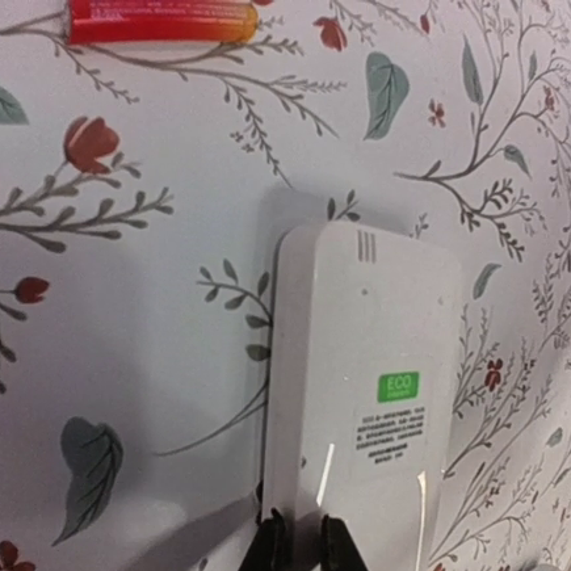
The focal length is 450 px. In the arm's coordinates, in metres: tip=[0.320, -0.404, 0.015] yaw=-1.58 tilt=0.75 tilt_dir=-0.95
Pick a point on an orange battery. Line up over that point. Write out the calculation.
Orange battery: at (97, 20)
Where the gripper would land: (303, 535)
Error right in the picture ≈ -0.046 m
Error up in the picture ≈ 0.109 m
Picture right, in the arm's axes = (cos(yaw), sin(yaw)) = (cos(-1.58), sin(-1.58)) = (-0.009, -1.000)
Picture up, in the arm's axes = (-sin(yaw), cos(yaw)) = (1.000, -0.009)
Move = error right × picture right + error up × picture up = -0.046 × (-0.009, -1.000) + 0.109 × (1.000, -0.009) = (0.109, 0.045) m
Target = tip + move = (0.320, -0.404) + (0.109, 0.045) = (0.429, -0.359) m
Length of the move = √(0.109² + 0.045²) = 0.118 m
Lined up before the move (within 0.02 m)? 0.118 ≥ 0.02, so no
